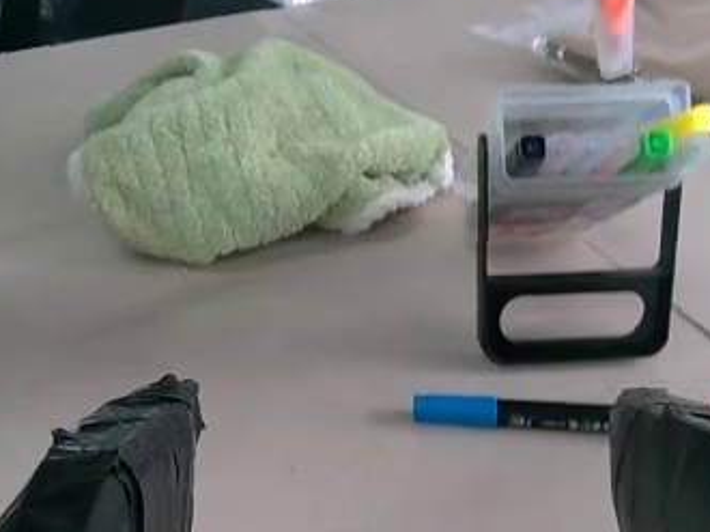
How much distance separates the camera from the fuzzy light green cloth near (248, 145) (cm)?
roughly 39.9 cm
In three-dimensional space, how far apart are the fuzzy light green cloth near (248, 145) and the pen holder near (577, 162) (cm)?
roughly 16.7 cm
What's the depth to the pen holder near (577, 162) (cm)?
roughly 28.9 cm
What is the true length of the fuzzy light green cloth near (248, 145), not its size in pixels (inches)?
roughly 7.2 in
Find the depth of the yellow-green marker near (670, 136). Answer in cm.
roughly 27.5 cm
